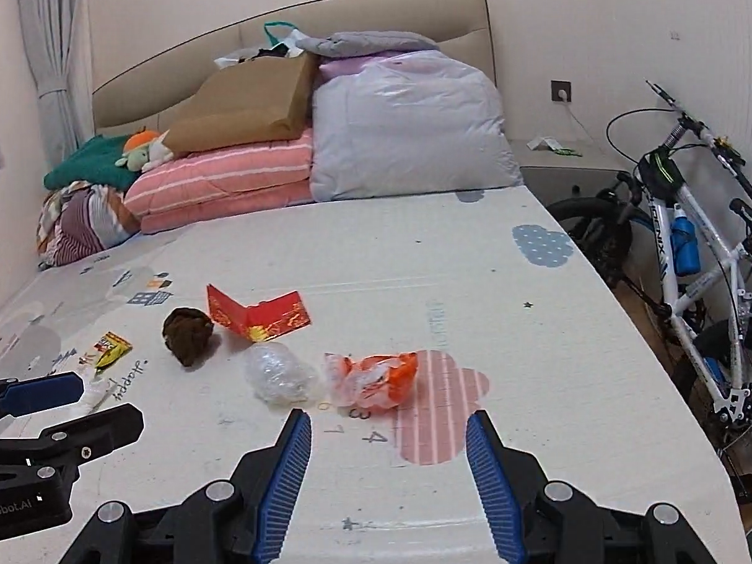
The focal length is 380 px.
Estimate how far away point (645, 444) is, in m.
0.299
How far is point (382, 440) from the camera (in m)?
0.368
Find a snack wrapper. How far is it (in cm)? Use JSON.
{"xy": [376, 382], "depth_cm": 36.7}
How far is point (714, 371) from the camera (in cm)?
64.1
